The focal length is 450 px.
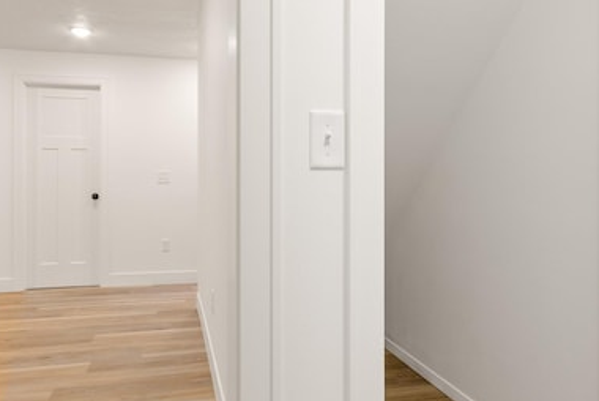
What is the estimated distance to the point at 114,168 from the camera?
479cm

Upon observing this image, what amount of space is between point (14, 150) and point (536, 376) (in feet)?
15.8

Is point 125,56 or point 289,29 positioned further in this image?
point 125,56

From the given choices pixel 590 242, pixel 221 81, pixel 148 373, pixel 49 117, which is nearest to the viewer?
pixel 590 242

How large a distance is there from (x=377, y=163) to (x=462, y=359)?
160cm

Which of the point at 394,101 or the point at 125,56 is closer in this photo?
the point at 394,101

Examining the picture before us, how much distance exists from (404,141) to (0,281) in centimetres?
425

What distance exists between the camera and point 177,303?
13.3 ft

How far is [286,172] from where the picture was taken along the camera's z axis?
98 centimetres

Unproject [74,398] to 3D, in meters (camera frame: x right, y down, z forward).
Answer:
(-1.12, 0.99, 2.19)

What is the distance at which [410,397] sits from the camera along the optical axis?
2288 millimetres

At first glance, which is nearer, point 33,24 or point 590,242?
point 590,242

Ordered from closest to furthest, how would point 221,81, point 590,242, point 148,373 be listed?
1. point 590,242
2. point 221,81
3. point 148,373

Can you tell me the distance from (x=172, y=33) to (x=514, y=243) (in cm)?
343

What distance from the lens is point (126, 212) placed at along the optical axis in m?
4.84

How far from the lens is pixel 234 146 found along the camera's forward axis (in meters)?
1.03

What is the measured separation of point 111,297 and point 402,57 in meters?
3.53

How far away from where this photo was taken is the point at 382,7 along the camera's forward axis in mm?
1040

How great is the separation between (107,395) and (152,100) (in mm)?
3420

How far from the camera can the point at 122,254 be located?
481 cm

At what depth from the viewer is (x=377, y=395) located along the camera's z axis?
3.34 ft

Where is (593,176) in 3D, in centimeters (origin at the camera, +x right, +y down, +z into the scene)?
(97, -8, 154)

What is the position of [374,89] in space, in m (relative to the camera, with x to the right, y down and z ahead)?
(0.16, -0.24, 1.03)
